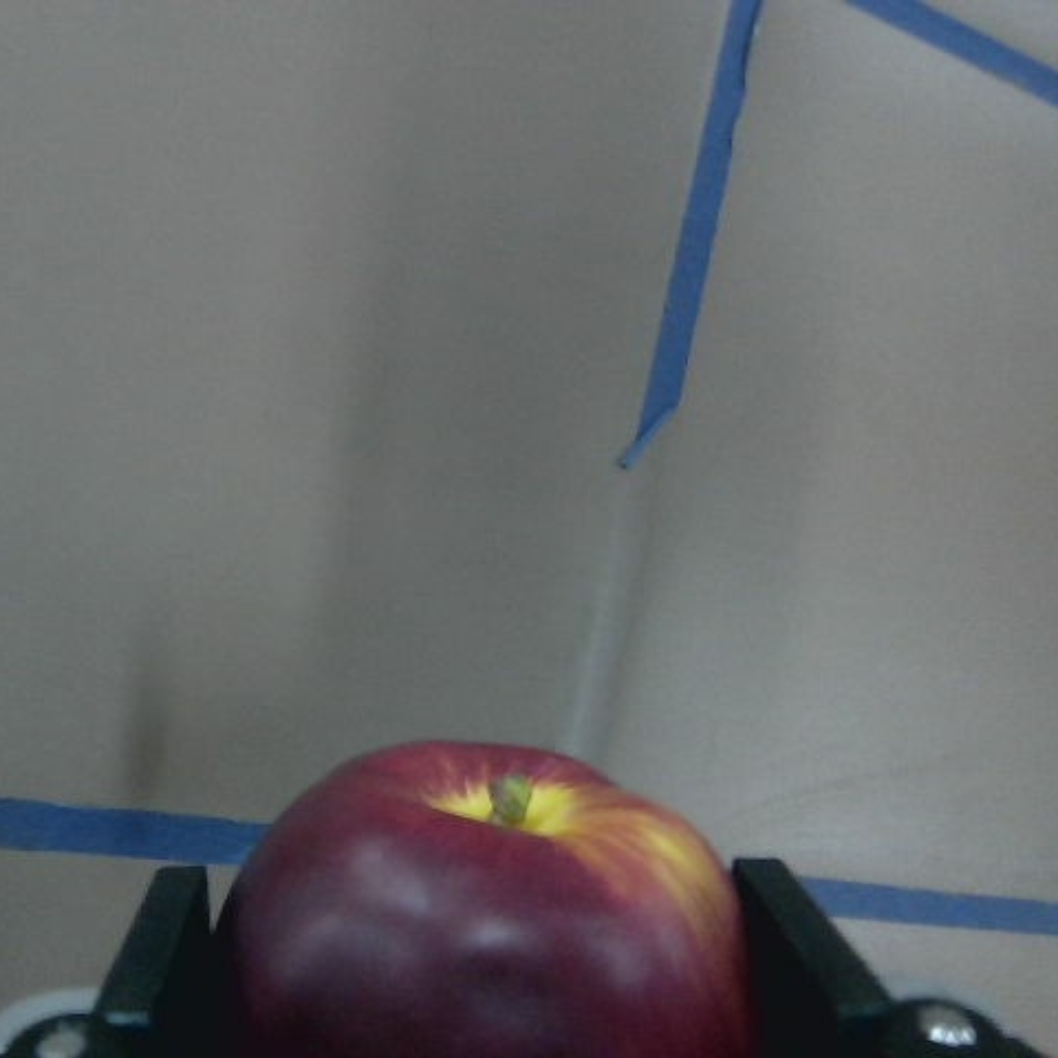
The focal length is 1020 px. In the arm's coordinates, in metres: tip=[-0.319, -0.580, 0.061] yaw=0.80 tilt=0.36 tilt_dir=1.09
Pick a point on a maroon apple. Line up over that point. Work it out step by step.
Maroon apple: pixel (455, 898)
Going straight down, the gripper lands at: (464, 899)
Error right in the picture: about -0.012 m
Error up in the picture: about 0.011 m
Picture right, in the arm's axes = (cos(yaw), sin(yaw)) = (cos(0.80), sin(0.80)) = (0.697, 0.717)
Picture up, in the arm's axes = (-sin(yaw), cos(yaw)) = (-0.717, 0.697)
Move = error right * picture right + error up * picture up = -0.012 * (0.697, 0.717) + 0.011 * (-0.717, 0.697) = (-0.016, -0.001) m
Goal = tip + move = (-0.319, -0.580) + (-0.016, -0.001) = (-0.335, -0.581) m
Distance to move = sqrt((-0.016)^2 + (-0.001)^2) = 0.016 m
Already lined up (within 0.02 m)? 0.016 < 0.02, so yes
